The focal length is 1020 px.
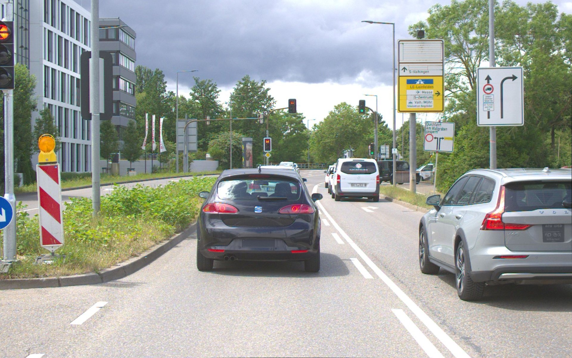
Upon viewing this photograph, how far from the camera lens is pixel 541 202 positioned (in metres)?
12.0

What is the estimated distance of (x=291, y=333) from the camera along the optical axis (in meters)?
9.25

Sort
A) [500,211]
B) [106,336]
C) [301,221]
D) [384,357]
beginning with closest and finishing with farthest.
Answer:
[384,357] < [106,336] < [500,211] < [301,221]

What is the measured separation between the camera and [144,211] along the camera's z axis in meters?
19.9

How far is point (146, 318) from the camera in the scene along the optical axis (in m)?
10.2

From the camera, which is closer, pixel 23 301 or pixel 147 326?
pixel 147 326

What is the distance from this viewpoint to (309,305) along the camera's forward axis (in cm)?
1108

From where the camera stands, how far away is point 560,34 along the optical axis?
62982mm

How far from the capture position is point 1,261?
43.5 ft

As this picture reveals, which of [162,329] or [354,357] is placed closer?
[354,357]

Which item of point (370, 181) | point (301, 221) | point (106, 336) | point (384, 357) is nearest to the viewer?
point (384, 357)

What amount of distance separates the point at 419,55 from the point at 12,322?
41.0 metres

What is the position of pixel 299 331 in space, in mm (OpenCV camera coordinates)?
(138, 1410, 9323)

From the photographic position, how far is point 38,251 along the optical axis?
47.2ft

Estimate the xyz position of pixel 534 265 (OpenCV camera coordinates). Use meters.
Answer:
(2.51, 0.90, 10.27)

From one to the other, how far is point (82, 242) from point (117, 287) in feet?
5.65

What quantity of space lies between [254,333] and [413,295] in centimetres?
335

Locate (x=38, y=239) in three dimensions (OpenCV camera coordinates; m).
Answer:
(-3.53, 0.91, 14.68)

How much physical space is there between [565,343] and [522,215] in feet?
6.21

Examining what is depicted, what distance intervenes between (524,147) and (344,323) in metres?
58.0

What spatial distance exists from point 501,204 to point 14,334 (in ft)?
16.9

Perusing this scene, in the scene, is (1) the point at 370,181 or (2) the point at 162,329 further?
(1) the point at 370,181

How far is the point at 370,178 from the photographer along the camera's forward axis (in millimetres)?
42637
